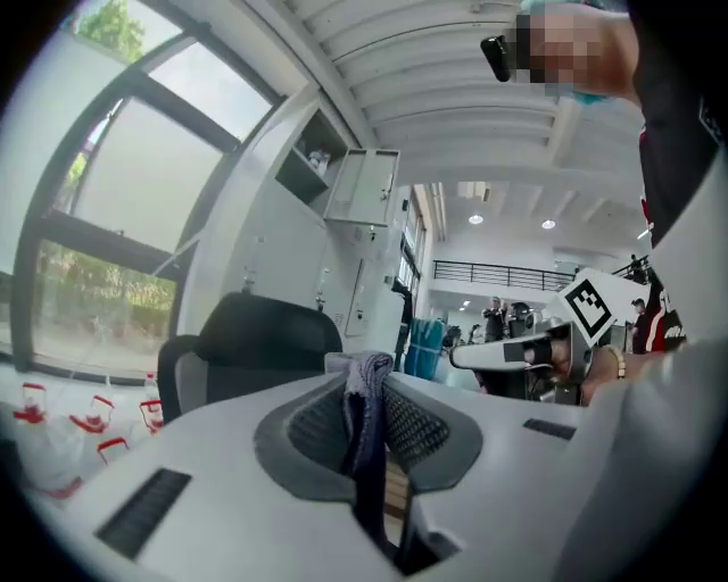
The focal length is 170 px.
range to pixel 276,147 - 455 millimetres
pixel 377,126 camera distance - 1425 millimetres
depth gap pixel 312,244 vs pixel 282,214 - 126 millimetres
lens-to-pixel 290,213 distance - 512 millimetres
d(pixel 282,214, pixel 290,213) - 31 millimetres
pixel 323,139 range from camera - 661 millimetres
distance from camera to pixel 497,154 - 1162 millimetres
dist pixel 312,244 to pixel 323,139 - 547 millimetres
